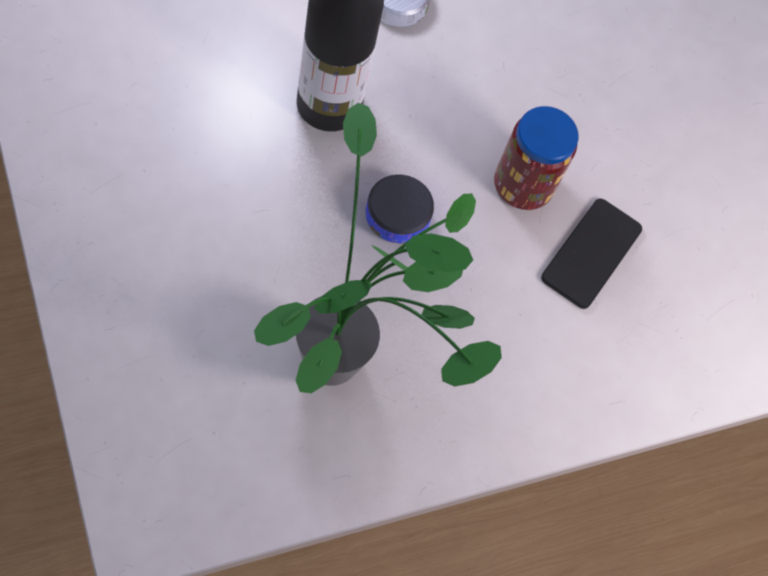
camera range to the point at (710, 194): 173 cm.
the phone seen at (591, 254) z-depth: 166 cm.
depth of the point at (99, 104): 166 cm.
nearer the camera, the can seen at (399, 208) or the point at (34, 418): The can seen at (399, 208).
sensor-to-point at (118, 266) distance: 158 cm.
distance between the jar seen at (536, 158) and the phone seen at (591, 254): 17 cm.
viewer distance to the jar seen at (536, 158): 156 cm.
